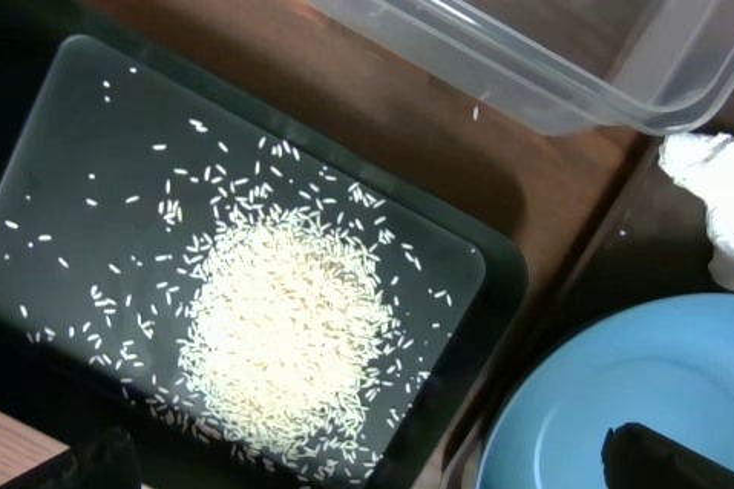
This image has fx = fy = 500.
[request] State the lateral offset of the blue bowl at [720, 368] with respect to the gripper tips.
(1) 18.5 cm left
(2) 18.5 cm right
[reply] (2) 18.5 cm right
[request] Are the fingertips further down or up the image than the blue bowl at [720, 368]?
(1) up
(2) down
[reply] (2) down
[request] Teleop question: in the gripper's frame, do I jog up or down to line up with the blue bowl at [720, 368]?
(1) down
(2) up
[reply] (1) down
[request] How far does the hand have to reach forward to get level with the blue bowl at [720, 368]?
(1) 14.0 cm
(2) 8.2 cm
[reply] (1) 14.0 cm
